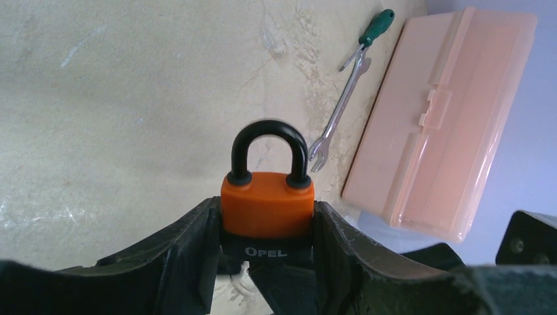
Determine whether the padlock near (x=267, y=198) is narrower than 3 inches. yes
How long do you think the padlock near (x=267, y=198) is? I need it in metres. 0.065 metres
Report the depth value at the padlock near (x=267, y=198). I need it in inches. 4.9 inches
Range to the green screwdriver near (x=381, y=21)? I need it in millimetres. 447 millimetres
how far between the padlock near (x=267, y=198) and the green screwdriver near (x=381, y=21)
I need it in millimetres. 434 millimetres
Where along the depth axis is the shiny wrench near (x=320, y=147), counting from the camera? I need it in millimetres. 425 millimetres
